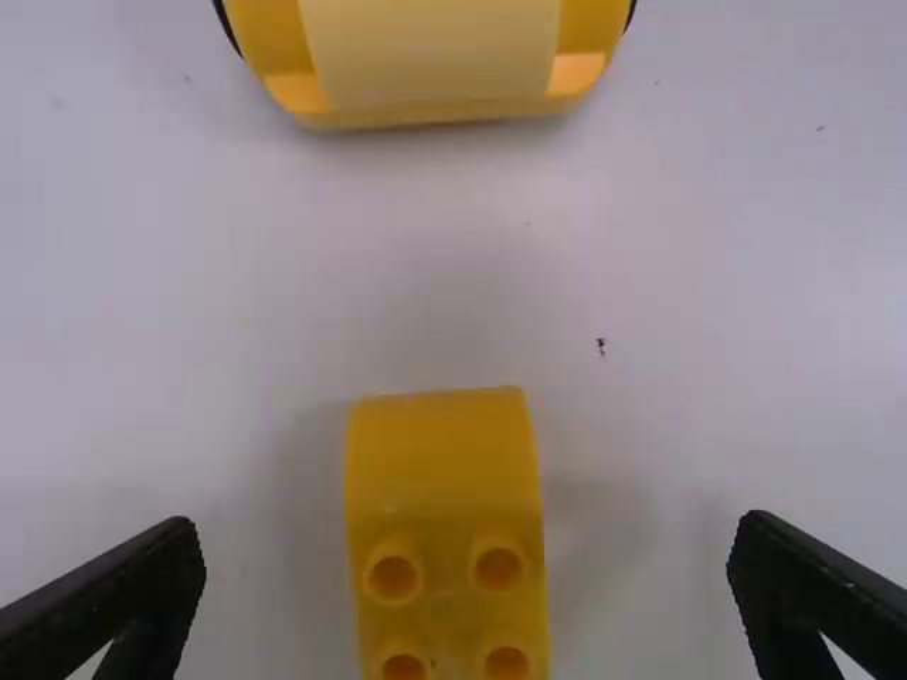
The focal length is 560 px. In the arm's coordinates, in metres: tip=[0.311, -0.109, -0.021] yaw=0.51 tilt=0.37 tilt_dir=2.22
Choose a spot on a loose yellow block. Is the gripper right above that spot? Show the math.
Loose yellow block: pixel (445, 509)
Where the gripper would land: (468, 546)
Error right in the picture ≈ -0.003 m
Error up in the picture ≈ 0.011 m
Picture right, in the arm's axes = (cos(yaw), sin(yaw)) = (cos(0.51), sin(0.51)) = (0.873, 0.488)
Picture up, in the arm's axes = (-sin(yaw), cos(yaw)) = (-0.488, 0.873)
Move = error right * picture right + error up * picture up = -0.003 * (0.873, 0.488) + 0.011 * (-0.488, 0.873) = (-0.008, 0.008) m
Target = tip + move = (0.311, -0.109) + (-0.008, 0.008) = (0.303, -0.101) m
Length of the move = sqrt((-0.008)^2 + 0.008^2) = 0.011 m
Lined up (within 0.02 m)? 0.011 < 0.02, so yes
